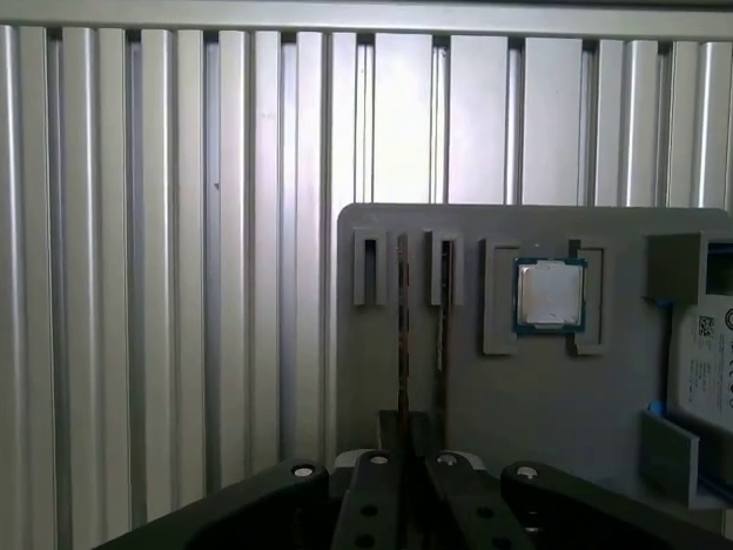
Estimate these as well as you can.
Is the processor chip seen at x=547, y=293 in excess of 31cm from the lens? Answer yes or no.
no

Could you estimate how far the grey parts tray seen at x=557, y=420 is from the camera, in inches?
9.5in

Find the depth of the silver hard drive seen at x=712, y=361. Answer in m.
0.207m

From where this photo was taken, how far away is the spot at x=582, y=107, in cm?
24.3cm

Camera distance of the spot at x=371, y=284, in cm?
23.1cm

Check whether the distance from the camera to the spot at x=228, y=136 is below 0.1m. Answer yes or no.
no

